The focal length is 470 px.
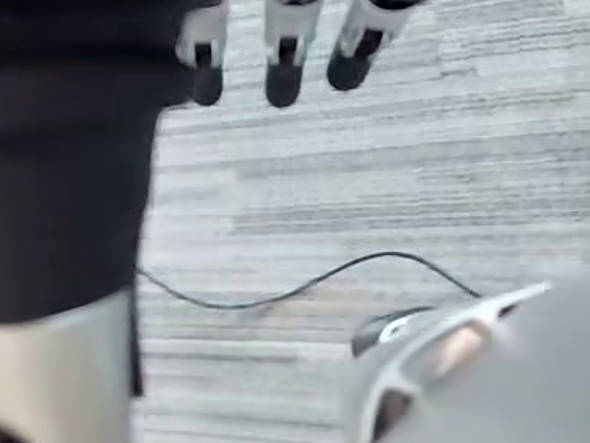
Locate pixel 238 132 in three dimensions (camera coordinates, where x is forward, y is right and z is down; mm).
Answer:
(633, -76, -121)

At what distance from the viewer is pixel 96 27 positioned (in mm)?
44

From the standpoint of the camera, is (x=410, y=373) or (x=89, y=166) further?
(x=410, y=373)

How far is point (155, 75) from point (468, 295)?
0.58 metres

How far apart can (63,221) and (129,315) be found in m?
0.02

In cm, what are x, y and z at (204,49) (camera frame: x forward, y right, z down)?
(12.1, -2.4, -4.6)

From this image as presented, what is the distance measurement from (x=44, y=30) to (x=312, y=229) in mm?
570

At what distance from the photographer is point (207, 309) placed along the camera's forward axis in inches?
24.24

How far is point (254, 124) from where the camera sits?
632 mm

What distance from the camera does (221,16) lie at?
0.12 m

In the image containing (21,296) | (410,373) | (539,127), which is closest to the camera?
(21,296)

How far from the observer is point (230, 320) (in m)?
0.61

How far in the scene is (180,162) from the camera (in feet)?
2.09

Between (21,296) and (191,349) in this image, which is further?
(191,349)

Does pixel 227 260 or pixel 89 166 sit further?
pixel 227 260

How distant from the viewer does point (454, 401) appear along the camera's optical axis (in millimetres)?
181

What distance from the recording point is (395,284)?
0.59m

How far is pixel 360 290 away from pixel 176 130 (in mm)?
327

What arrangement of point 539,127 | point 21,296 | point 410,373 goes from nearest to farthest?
point 21,296, point 410,373, point 539,127

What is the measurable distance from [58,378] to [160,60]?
0.124 feet

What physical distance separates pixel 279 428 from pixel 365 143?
0.37 meters

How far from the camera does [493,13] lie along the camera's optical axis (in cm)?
61.7

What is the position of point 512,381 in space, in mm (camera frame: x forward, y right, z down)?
(173, 70, 53)
